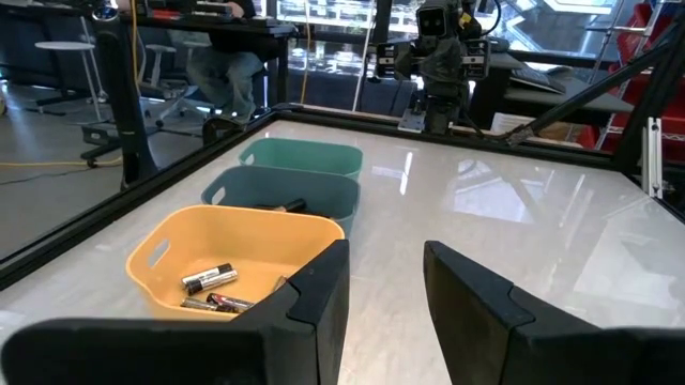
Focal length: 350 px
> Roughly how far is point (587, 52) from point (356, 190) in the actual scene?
333.8cm
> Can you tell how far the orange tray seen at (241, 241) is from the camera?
33.5cm
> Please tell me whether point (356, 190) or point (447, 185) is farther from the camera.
point (447, 185)
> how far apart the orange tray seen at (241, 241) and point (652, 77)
74.0cm
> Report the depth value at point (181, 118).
350.7cm
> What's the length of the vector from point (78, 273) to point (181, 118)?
359.2cm
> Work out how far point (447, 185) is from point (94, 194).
234.4cm
